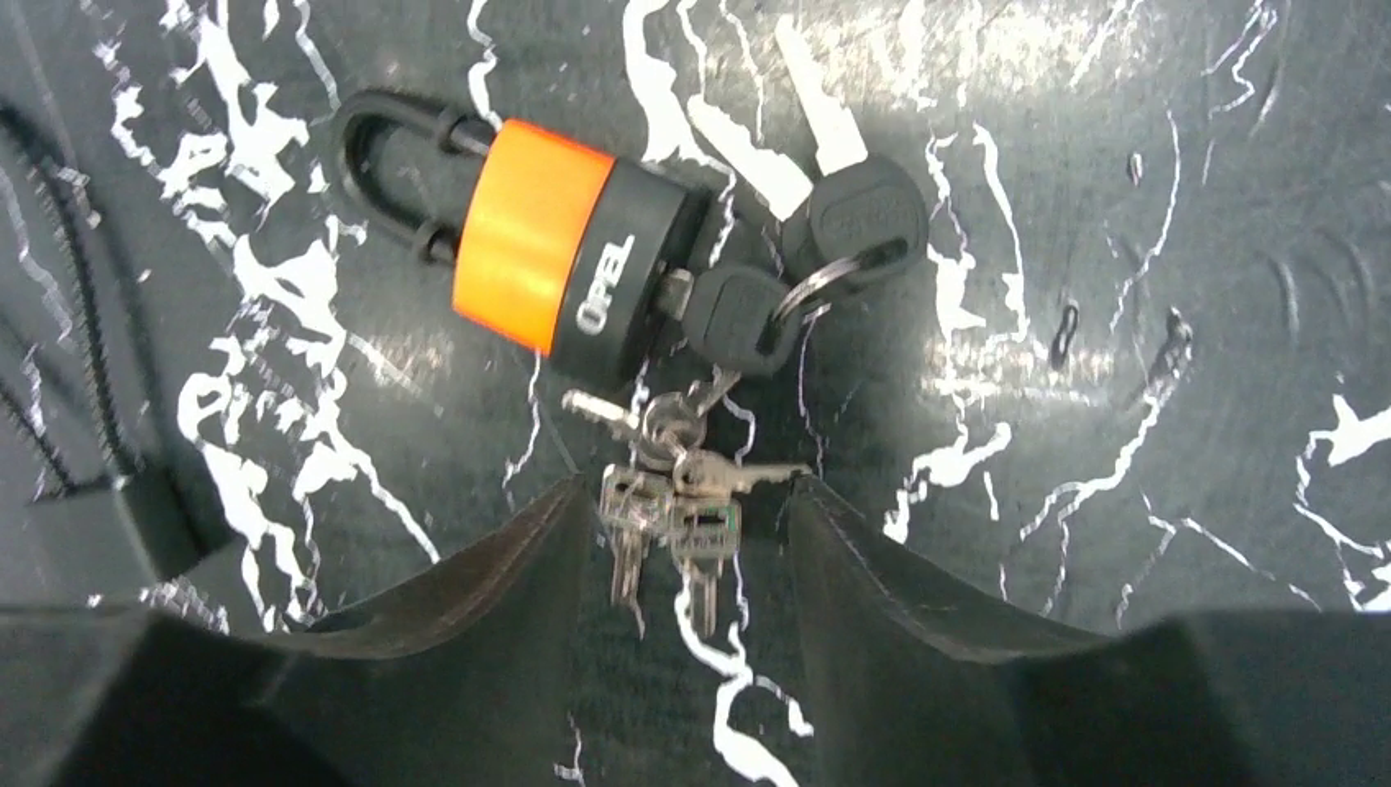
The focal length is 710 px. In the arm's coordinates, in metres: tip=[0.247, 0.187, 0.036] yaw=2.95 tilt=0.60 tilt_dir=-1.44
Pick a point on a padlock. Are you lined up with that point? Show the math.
Padlock: pixel (581, 225)
Where the gripper would land if lowered vertically: (683, 443)
Error right in the image: about -0.014 m
Error up in the image: about 0.053 m
Image right, in the arm's axes = (cos(yaw), sin(yaw)) = (cos(2.95), sin(2.95)) = (-0.982, 0.190)
Image up, in the arm's axes = (-sin(yaw), cos(yaw)) = (-0.190, -0.982)
Move = error right * image right + error up * image up = -0.014 * (-0.982, 0.190) + 0.053 * (-0.190, -0.982) = (0.004, -0.055) m
Goal = tip + move = (0.247, 0.187) + (0.004, -0.055) = (0.251, 0.132) m
Distance to move = sqrt(0.004^2 + (-0.055)^2) = 0.055 m
Lined up (within 0.02 m)? 0.055 >= 0.02, so no
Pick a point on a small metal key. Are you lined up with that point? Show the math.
Small metal key: pixel (707, 476)
Where the gripper would land if lowered vertically: (683, 443)
Error right in the image: about 0.006 m
Error up in the image: about -0.008 m
Image right, in the arm's axes = (cos(yaw), sin(yaw)) = (cos(2.95), sin(2.95)) = (-0.982, 0.190)
Image up, in the arm's axes = (-sin(yaw), cos(yaw)) = (-0.190, -0.982)
Move = error right * image right + error up * image up = 0.006 * (-0.982, 0.190) + (-0.008) * (-0.190, -0.982) = (-0.004, 0.009) m
Goal = tip + move = (0.247, 0.187) + (-0.004, 0.009) = (0.243, 0.196) m
Distance to move = sqrt((-0.004)^2 + 0.009^2) = 0.010 m
Lined up (within 0.02 m)? 0.010 < 0.02, so yes
